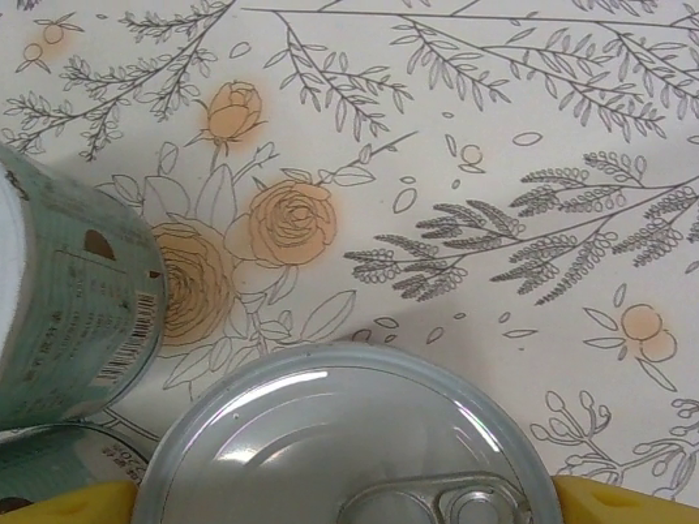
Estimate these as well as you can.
If a level laser beam moves downward across the image from its top, which of the can near (39, 276) or the lid near (341, 482) does it cross first?
the can
Suppose the wrist-camera picture is spun 180 degrees. Of the can near (39, 276) or the lid near (341, 482), which ends up closer to the image's bottom?
the can
Turn this photo 90° to the right: does the lid near (341, 482) end up above or below the can near (39, 276)?
below
